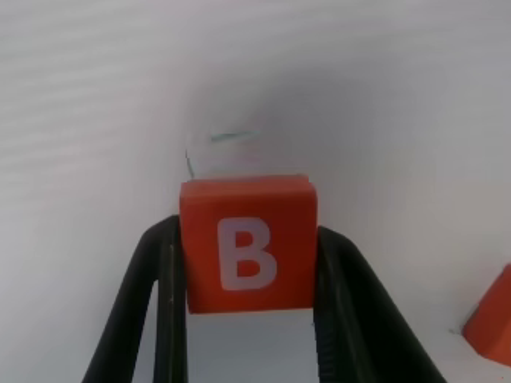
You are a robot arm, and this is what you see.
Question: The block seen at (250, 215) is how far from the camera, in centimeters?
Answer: 10.6 centimeters

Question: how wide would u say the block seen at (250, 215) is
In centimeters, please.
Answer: 2.9 centimeters

